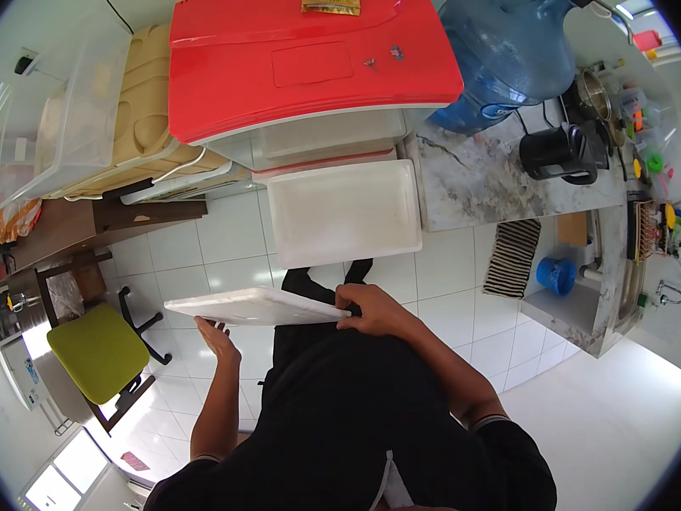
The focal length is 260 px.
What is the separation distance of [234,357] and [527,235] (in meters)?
1.709

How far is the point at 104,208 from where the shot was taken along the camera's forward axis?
1.668ft

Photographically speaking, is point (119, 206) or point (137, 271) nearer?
point (119, 206)

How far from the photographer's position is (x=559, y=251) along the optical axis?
1.313m

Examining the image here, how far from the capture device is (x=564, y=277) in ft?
4.036

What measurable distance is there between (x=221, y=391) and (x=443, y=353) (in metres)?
0.437

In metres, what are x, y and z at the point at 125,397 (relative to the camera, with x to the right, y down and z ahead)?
(-1.288, 0.886, 1.004)

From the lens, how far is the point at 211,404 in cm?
41.7

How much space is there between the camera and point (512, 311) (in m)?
1.465

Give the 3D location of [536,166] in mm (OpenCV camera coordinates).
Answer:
(541, -237, 539)

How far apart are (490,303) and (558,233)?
0.718 m

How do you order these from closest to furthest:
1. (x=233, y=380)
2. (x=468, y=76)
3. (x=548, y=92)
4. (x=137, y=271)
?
(x=548, y=92), (x=468, y=76), (x=233, y=380), (x=137, y=271)

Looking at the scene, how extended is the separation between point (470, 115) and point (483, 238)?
3.591 ft

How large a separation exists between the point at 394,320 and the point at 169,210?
97.0 cm

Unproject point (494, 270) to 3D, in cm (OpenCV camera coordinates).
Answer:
(94.5, 9.9, 141.2)

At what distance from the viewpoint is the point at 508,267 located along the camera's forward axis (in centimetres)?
141.0

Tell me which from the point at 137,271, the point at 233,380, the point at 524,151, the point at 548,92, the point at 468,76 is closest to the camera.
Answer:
the point at 548,92

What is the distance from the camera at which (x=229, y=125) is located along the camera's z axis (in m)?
0.260

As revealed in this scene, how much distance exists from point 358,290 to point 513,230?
4.589 feet

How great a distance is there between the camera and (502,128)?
1.861 feet

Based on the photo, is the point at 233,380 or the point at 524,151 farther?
the point at 524,151

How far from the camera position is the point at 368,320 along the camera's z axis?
43.3cm

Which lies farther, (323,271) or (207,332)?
(323,271)
